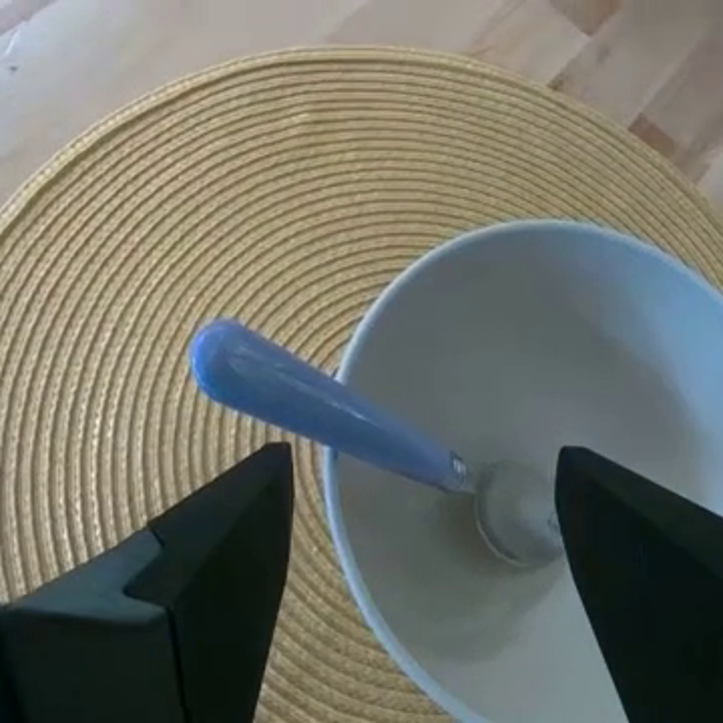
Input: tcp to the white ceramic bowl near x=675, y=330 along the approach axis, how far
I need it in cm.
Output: ~13.8 cm
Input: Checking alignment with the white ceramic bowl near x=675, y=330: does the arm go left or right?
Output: Right
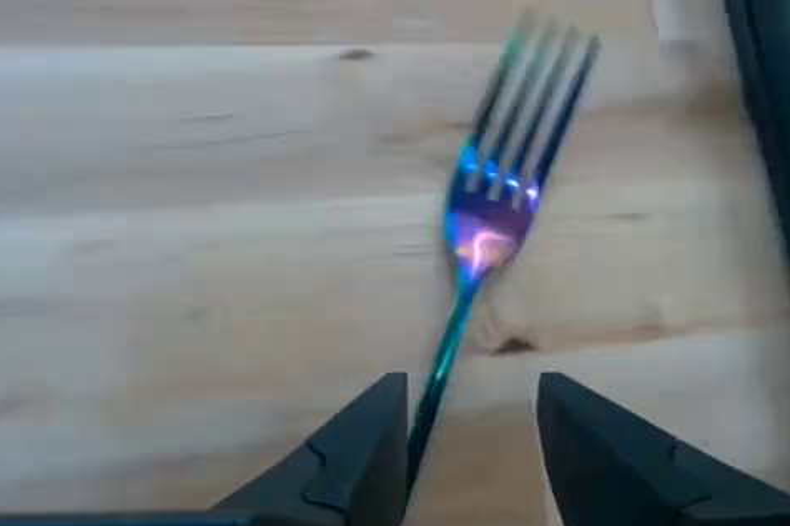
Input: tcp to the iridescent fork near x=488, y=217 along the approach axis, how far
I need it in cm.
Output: ~4.8 cm
